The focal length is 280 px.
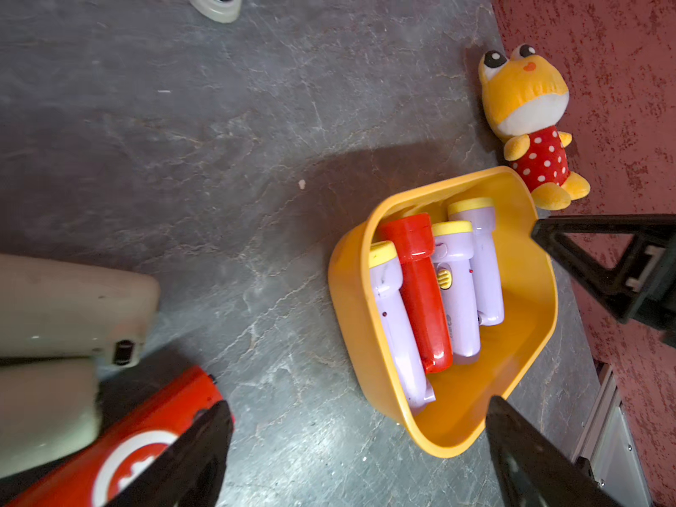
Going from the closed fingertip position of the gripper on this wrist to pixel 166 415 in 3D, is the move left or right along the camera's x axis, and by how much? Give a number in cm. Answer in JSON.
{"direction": "left", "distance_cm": 8.4}

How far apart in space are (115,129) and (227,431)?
0.16m

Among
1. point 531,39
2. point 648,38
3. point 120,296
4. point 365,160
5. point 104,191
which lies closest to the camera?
point 120,296

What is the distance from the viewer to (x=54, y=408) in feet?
0.37

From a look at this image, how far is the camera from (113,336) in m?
0.13

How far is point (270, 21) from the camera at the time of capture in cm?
22.8

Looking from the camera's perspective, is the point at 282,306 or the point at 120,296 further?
the point at 282,306

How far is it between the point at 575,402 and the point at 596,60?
49.9cm

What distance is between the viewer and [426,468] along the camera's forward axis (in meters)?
0.24

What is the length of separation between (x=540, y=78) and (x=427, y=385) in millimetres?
353

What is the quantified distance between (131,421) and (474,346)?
240 mm

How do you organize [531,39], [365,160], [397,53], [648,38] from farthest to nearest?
[531,39] → [648,38] → [397,53] → [365,160]

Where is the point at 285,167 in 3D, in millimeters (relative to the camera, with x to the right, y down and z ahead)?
(-38, -60, 217)

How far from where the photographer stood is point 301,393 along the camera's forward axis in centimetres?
19.9

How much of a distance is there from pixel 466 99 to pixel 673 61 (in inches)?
11.43

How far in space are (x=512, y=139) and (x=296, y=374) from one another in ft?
1.22

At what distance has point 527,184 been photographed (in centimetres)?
35.6

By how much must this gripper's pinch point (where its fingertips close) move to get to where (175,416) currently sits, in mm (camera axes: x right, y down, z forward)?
(-81, 20, 41)

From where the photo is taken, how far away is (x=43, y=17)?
0.16 m

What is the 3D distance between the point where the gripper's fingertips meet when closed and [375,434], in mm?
154

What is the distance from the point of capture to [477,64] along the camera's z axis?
0.40 m

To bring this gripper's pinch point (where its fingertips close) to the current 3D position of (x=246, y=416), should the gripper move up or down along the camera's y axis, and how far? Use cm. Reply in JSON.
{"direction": "down", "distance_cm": 4.3}

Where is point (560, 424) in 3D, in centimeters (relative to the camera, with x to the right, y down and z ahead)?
(31.6, 22.6, 38.0)

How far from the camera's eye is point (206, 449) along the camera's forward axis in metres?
0.08

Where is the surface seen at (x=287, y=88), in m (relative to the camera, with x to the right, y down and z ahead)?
(-0.039, -0.122, 0.227)

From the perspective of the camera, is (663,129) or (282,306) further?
(663,129)

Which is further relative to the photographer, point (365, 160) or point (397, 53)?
point (397, 53)
